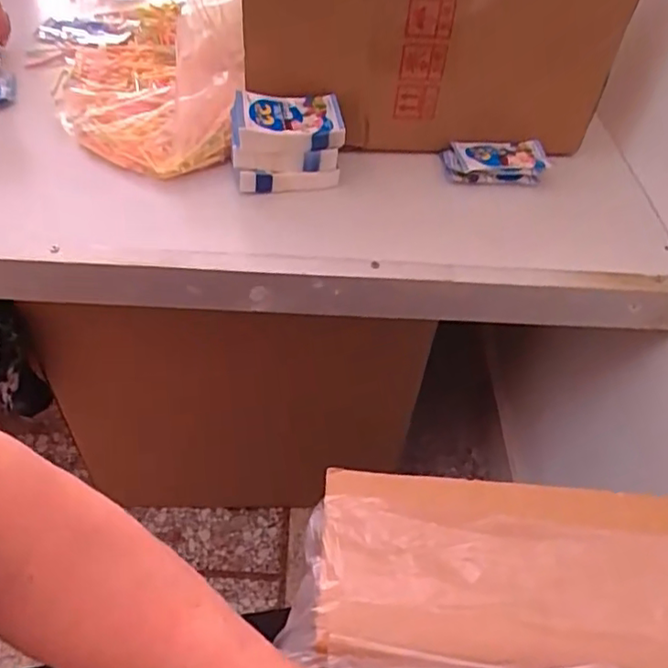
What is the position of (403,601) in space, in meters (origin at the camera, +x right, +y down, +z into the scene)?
(0.039, 0.149, 0.343)

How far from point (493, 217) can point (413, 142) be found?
126 millimetres

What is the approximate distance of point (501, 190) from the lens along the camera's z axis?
67.4 centimetres

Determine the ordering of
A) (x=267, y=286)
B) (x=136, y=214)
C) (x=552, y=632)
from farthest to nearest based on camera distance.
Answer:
(x=136, y=214) > (x=267, y=286) > (x=552, y=632)

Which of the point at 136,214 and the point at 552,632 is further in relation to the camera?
the point at 136,214

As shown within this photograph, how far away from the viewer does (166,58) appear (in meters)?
0.750

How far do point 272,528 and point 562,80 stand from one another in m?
0.813

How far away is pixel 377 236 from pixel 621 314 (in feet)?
0.836

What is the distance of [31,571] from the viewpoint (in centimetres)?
26.7

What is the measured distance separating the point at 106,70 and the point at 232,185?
0.830 feet

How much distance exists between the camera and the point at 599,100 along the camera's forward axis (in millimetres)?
680

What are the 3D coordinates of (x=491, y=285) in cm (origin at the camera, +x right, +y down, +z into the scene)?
(14.4, -4.5, 56.1)

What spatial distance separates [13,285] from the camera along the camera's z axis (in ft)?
1.845

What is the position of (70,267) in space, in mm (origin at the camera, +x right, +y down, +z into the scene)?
(-234, -59, 546)

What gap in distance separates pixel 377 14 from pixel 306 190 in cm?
18.5

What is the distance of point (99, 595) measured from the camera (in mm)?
269

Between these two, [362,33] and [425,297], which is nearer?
[425,297]

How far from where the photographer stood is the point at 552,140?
0.714 metres

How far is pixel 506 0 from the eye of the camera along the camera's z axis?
576 mm

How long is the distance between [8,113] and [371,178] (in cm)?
40.6

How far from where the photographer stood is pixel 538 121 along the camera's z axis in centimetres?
69.6

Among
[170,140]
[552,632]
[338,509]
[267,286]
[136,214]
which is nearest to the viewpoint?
[552,632]

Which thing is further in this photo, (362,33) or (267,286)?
(362,33)
